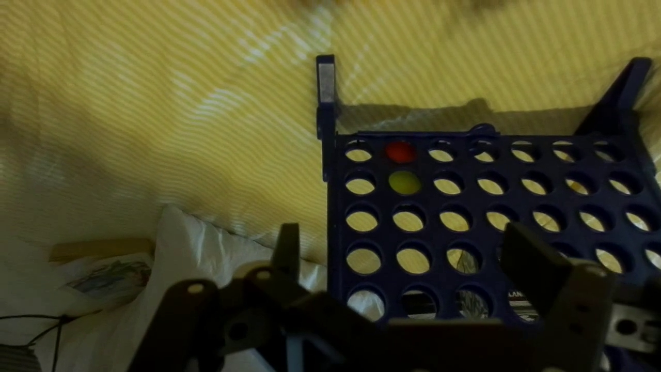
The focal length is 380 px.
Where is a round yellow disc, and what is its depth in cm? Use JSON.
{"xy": [405, 183], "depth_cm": 29.0}
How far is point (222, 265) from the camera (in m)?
0.470
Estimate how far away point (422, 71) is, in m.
0.310
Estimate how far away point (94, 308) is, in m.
0.670
